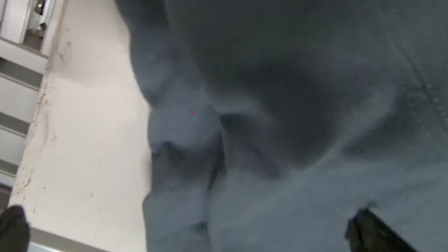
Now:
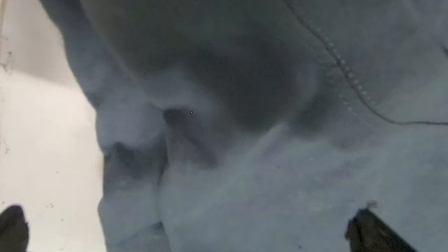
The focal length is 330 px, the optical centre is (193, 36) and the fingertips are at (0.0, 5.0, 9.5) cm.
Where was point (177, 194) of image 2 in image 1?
[229, 200]
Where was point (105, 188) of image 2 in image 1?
[153, 186]
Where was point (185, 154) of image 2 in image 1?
[244, 162]
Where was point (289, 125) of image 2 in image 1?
[354, 142]
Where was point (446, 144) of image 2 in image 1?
out of view
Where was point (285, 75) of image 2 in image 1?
[362, 93]
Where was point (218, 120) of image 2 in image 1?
[284, 132]
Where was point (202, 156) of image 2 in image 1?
[263, 167]
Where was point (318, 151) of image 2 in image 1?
[379, 171]
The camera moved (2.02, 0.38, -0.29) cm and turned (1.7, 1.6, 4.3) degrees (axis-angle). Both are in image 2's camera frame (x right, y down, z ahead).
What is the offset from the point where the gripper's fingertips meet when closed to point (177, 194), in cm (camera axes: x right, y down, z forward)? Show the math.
Same point in image 1: (229, 200)
Lens distortion: small
With the camera's turn undone = (229, 200) rotated by (-1.7, -1.6, -4.3) degrees = (233, 209)
Parallax in x = 233 − 177 = 56 px
Pixels from centre = 233 − 193 = 40 px
Depth = (focal length × move right − pixels from centre × move ahead) ÷ parallax = (330 × 2.02 − 40 × (-0.29)) ÷ 56 = (666.6 − (-11.6)) ÷ 56 = 678.2 ÷ 56 = 12.1 cm
Right of the camera ≈ -0.6 cm
Down from the camera ≈ 5.4 cm
From the fingertips = (right, down, depth) − fingertips = (-0.6, 5.4, 12.1) − (0.0, 5.0, 9.5) = (-0.6, 0.4, 2.6) cm
Is that point where the fingertips would close? no
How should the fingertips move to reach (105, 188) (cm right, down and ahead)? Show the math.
Same point in image 1: (153, 186)
Lens distortion: small
With the camera's turn undone = (153, 186) rotated by (-1.7, -1.6, -4.3) degrees = (155, 201)
Parallax in x = 155 − 105 = 50 px
Pixels from centre = 155 − 193 = -38 px
Depth = (focal length × move right − pixels from centre × move ahead) ÷ parallax = (330 × 2.02 − (-38) × (-0.29)) ÷ 50 = (666.6 − 11.02) ÷ 50 = 655.58 ÷ 50 = 13.1 cm
Right of the camera ≈ -3.5 cm
Down from the camera ≈ 5.7 cm
From the fingertips = (right, down, depth) − fingertips = (-3.5, 5.7, 13.1) − (0.0, 5.0, 9.5) = (-3.5, 0.7, 3.6) cm
Is that point where the fingertips would close? no
